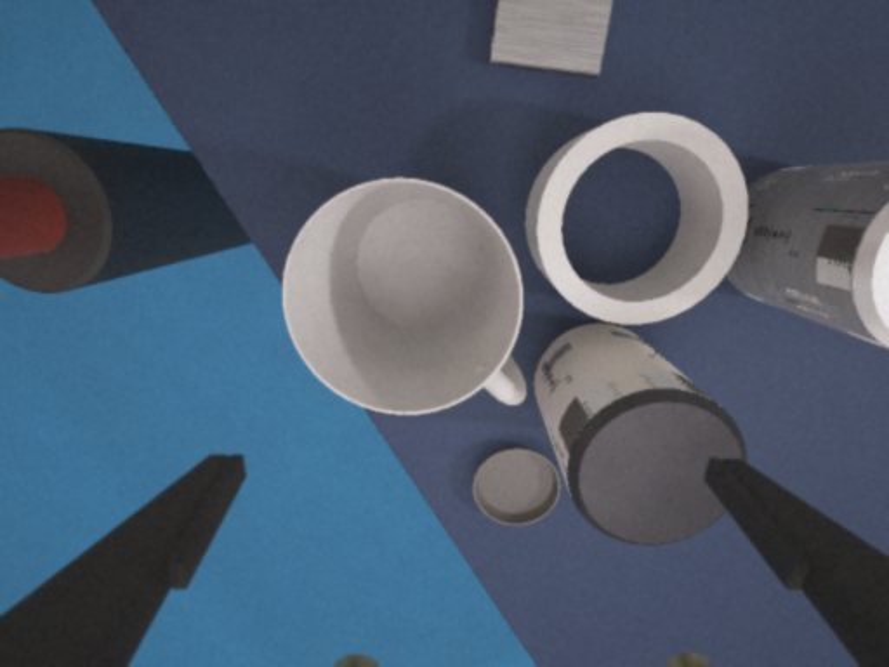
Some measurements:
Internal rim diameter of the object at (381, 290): 9.3 centimetres
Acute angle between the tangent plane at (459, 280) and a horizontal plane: 0°
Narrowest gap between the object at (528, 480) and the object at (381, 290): 6.6 centimetres
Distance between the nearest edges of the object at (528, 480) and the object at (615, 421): 2.0 centimetres
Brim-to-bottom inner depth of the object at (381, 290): 10.0 centimetres
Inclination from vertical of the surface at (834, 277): 0°
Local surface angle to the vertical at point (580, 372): 0°
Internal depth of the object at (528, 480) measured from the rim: 0.8 centimetres
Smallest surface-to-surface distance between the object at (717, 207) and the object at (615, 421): 1.1 centimetres
